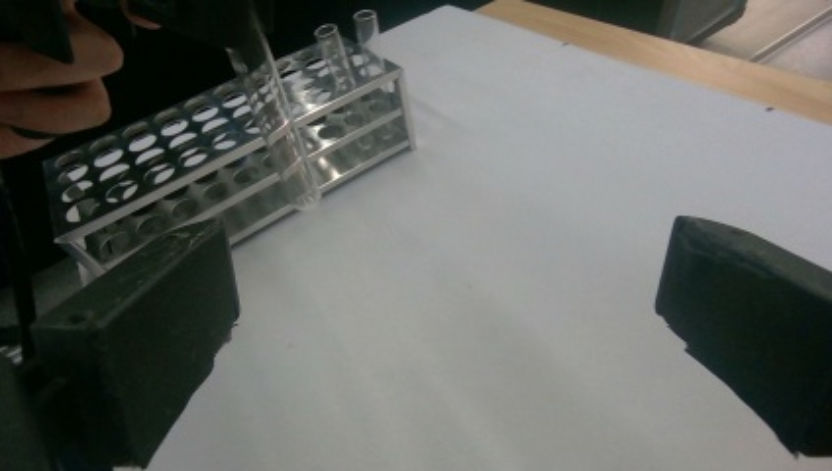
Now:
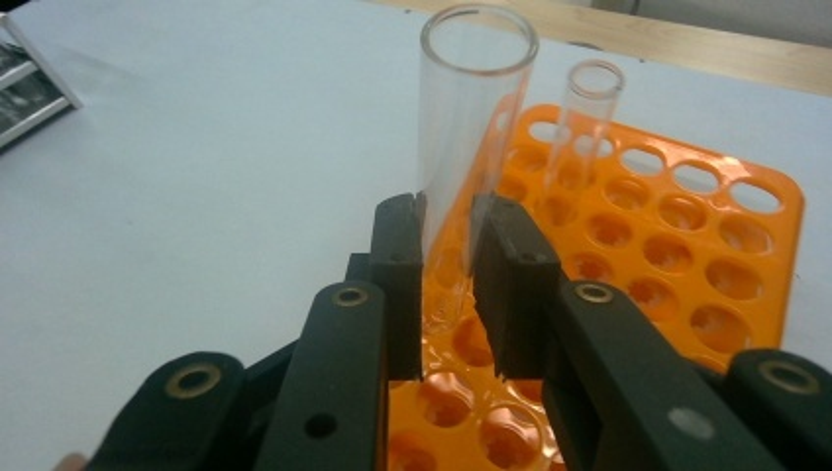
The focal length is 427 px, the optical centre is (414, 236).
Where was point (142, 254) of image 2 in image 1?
[485, 328]
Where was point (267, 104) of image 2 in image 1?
[606, 190]
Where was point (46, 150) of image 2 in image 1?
[386, 186]
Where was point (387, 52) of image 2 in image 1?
[749, 156]
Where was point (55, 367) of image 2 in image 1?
[409, 429]
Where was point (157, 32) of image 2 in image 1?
[479, 86]
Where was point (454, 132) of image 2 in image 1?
moved
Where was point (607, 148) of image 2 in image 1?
out of view
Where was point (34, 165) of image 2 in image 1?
[377, 200]
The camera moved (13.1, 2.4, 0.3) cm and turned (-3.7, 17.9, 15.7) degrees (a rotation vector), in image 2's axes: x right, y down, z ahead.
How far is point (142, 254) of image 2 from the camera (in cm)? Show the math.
Same point in image 1: (485, 328)
Lens distortion: small
With the camera's turn undone = (485, 328) rotated by (3.7, -17.9, -15.7) degrees = (370, 295)
Disparity in x = 370 - 142 = 228 px
Pixels from centre = 370 - 414 = -44 px
Depth = (focal length * move right - pixels from centre * move ahead) / disparity = (427 * 13.1 - (-44) * 0.3) / 228 = (5593.7 - (-13.2)) / 228 = 5606.9 / 228 = 24.6 cm
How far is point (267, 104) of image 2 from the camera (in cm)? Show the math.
Same point in image 1: (606, 190)
Lens distortion: small
With the camera's turn undone = (606, 190) rotated by (3.7, -17.9, -15.7) degrees = (443, 137)
Disparity in x = 443 - 267 = 176 px
Pixels from centre = 443 - 414 = 29 px
Depth = (focal length * move right - pixels from centre * move ahead) / disparity = (427 * 13.1 - 29 * 0.3) / 176 = (5593.7 - 8.7) / 176 = 5585 / 176 = 31.7 cm
